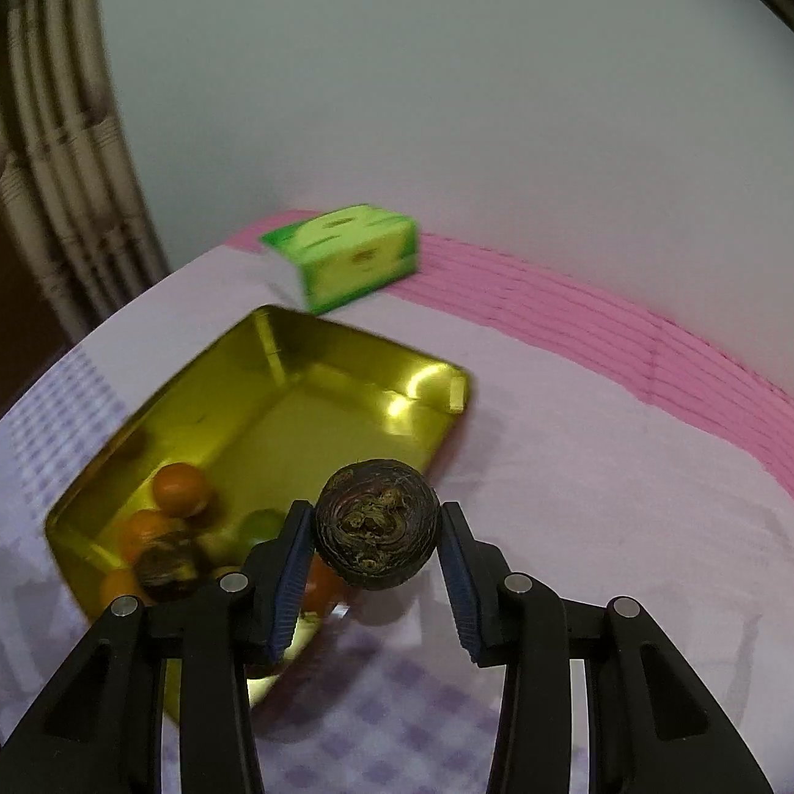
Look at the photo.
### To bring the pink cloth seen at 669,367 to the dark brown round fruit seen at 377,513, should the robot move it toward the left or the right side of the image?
left

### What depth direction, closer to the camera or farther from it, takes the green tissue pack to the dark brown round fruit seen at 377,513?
closer

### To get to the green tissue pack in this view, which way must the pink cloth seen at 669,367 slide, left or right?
left

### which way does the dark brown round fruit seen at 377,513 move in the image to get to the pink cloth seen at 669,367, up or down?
up

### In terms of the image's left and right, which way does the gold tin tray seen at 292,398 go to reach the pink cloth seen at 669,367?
right

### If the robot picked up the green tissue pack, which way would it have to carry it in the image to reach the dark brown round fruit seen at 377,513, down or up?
down

